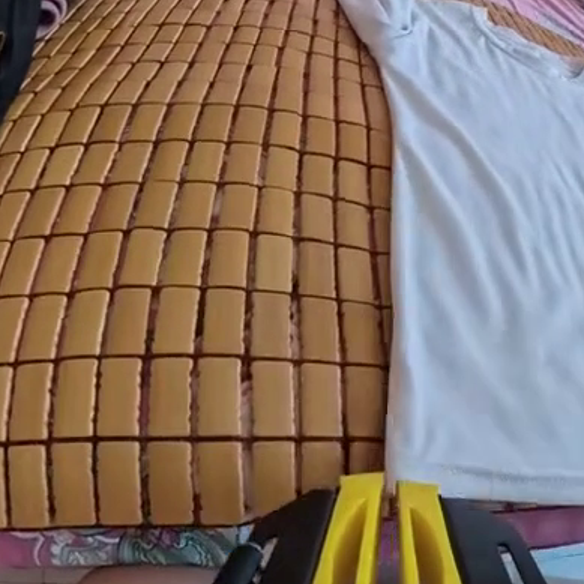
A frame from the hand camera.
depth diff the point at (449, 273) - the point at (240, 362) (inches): 2.1
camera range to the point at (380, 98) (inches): 14.5
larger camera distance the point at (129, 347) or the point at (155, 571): point at (129, 347)
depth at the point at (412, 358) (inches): 8.7
